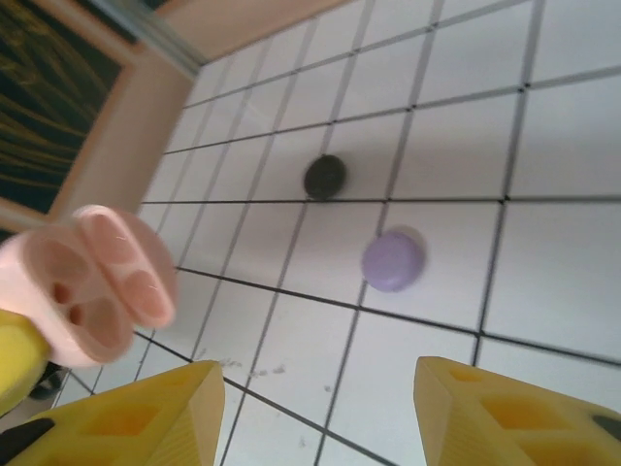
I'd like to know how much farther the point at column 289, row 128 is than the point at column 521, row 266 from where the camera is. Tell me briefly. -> About 23.2 cm further away.
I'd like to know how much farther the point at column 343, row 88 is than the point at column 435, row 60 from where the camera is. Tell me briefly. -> About 7.3 cm further away.
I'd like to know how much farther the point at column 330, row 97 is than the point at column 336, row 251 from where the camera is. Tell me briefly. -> About 9.7 cm further away.
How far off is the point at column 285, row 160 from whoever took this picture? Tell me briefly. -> Roughly 46.7 cm.
